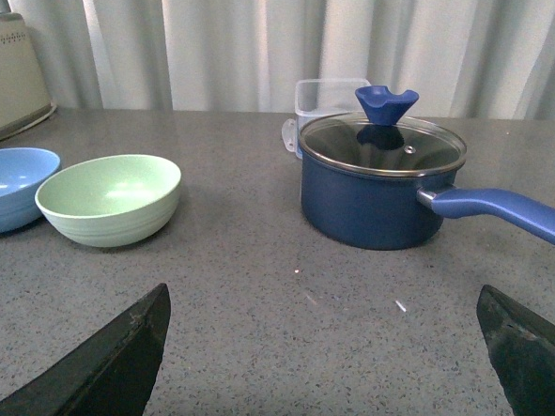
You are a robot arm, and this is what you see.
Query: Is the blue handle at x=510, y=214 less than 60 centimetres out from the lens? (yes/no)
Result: yes
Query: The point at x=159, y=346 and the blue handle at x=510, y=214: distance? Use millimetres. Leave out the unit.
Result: 257
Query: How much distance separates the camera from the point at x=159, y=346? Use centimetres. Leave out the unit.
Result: 9.3
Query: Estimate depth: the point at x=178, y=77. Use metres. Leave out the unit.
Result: 0.766
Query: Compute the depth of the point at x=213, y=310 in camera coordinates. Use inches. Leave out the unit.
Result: 12.0
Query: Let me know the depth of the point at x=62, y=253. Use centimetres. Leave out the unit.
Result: 37.2
